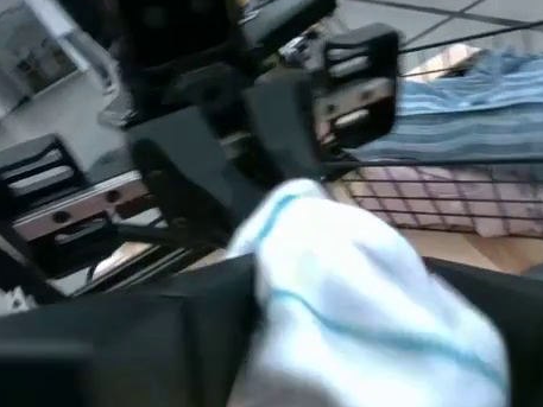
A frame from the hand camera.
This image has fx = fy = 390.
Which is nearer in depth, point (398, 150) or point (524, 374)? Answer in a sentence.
Point (524, 374) is the nearer one.

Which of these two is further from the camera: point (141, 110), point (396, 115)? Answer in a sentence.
Point (396, 115) is the more distant one.

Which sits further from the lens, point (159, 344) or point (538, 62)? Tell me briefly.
Point (538, 62).

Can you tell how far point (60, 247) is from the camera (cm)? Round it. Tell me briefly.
Approximately 17 cm.

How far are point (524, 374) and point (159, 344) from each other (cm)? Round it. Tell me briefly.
Approximately 6 cm.

